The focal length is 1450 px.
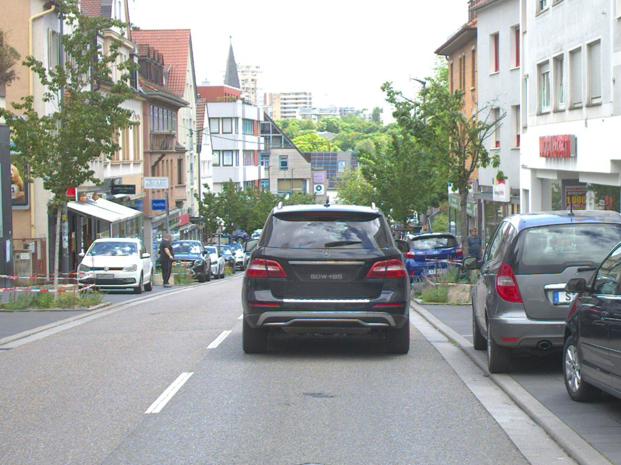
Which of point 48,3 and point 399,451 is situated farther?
point 48,3

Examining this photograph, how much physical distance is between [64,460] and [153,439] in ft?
2.98

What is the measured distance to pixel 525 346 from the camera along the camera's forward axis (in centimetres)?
1388

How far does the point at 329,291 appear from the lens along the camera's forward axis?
15.6 metres

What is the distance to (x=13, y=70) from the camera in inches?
1565

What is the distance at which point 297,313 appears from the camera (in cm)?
1558

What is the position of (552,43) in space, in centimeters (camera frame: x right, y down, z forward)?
(699, -543, 4181)

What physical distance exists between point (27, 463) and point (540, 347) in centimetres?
598

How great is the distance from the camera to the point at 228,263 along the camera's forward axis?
6232 cm

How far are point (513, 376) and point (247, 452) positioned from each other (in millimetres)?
5212

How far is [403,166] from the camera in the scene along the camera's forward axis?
49.1 m

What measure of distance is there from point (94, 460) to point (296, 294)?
639 centimetres

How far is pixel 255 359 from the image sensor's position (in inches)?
647

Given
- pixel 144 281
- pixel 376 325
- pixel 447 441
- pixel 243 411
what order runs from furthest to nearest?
pixel 144 281 → pixel 376 325 → pixel 243 411 → pixel 447 441

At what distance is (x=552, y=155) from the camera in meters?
42.2

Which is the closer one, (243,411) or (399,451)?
(399,451)

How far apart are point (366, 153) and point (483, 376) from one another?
3620 cm

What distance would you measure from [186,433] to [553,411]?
10.2 ft

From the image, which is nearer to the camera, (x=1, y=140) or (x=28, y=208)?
(x=1, y=140)

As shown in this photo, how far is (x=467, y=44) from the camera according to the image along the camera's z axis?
6598 centimetres

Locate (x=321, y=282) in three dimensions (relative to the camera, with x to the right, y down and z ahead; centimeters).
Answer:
(12, 54, 1578)

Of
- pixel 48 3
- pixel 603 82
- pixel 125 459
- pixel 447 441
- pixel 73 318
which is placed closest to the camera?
pixel 125 459

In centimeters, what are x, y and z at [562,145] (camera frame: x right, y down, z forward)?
(679, -234, 3895)
